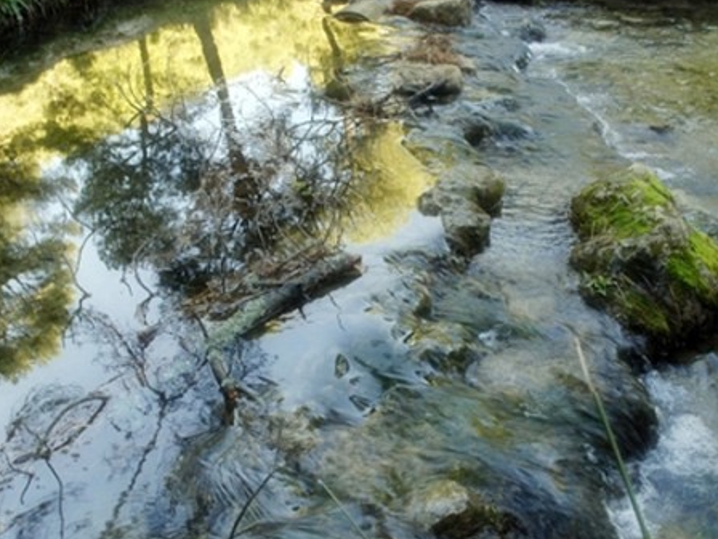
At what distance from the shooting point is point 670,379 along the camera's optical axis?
4.04m

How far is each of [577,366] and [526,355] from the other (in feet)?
0.83

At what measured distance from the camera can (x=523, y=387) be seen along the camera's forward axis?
3.84m

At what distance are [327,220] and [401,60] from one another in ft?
10.5

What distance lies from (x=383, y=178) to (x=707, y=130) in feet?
9.34

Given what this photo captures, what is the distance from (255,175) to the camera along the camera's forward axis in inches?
208

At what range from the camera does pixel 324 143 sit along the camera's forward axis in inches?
237

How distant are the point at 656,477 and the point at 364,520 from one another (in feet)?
4.27

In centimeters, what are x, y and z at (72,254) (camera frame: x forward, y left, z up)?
(517, 169, 9)

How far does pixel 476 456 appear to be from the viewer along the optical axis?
3.40 metres

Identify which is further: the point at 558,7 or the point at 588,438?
the point at 558,7

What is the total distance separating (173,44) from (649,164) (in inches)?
205

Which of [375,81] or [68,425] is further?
[375,81]

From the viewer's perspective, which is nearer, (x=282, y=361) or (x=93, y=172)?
(x=282, y=361)

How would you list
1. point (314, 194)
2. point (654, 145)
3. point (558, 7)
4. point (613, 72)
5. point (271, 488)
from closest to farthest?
point (271, 488), point (314, 194), point (654, 145), point (613, 72), point (558, 7)

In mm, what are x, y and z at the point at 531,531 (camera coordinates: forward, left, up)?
(3079, -642, -976)

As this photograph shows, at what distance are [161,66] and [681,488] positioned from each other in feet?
22.1

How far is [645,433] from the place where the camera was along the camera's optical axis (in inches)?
144

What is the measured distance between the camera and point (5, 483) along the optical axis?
3448 mm

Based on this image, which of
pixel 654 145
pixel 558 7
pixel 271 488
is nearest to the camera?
pixel 271 488

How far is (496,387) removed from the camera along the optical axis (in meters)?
3.86

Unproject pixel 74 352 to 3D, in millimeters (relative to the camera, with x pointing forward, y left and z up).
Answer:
(4281, 1395, -409)

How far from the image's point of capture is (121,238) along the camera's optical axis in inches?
210
